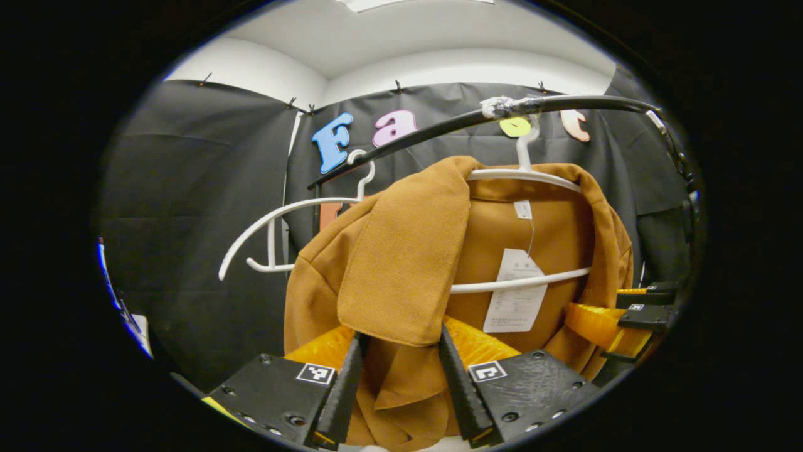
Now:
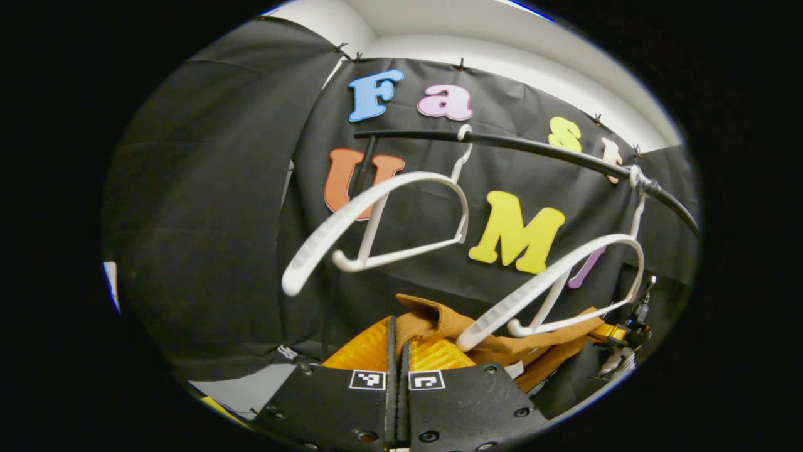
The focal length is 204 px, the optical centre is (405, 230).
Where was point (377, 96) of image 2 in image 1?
[337, 144]
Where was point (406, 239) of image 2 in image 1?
hidden
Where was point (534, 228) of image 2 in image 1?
hidden
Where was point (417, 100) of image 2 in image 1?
[371, 136]
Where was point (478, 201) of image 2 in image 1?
hidden
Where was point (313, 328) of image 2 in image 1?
hidden
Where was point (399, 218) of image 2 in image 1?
hidden
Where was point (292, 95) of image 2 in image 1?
[266, 162]
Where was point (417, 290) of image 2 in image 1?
hidden
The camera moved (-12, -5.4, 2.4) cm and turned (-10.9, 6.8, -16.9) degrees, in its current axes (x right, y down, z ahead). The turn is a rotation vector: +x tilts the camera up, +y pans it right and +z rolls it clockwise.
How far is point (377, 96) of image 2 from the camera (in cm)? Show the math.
In image 1: (337, 144)
Lens distortion: too large to triangulate
Depth by eye ≈ 64.8 cm
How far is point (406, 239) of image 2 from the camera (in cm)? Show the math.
In image 1: hidden, so can't triangulate
Depth by eye ≈ 70.2 cm
